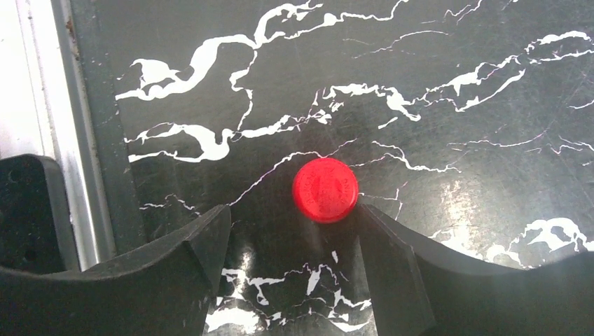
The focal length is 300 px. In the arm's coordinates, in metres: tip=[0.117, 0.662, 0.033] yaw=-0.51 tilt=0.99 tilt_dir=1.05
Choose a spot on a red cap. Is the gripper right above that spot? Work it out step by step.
Red cap: pixel (326, 190)
Where the gripper would land: (293, 209)
Error right in the image ≈ 0.014 m
Error up in the image ≈ 0.009 m
Image right, in the arm's axes = (cos(yaw), sin(yaw)) = (cos(-0.51), sin(-0.51)) = (0.873, -0.488)
Image up, in the arm's axes = (-sin(yaw), cos(yaw)) = (0.488, 0.873)
Move = error right × image right + error up × image up = 0.014 × (0.873, -0.488) + 0.009 × (0.488, 0.873) = (0.017, 0.001) m
Target = tip + move = (0.117, 0.662) + (0.017, 0.001) = (0.134, 0.663) m
Distance to move = √(0.017² + 0.001²) = 0.017 m
Lined up (within 0.02 m)? 0.017 < 0.02, so yes
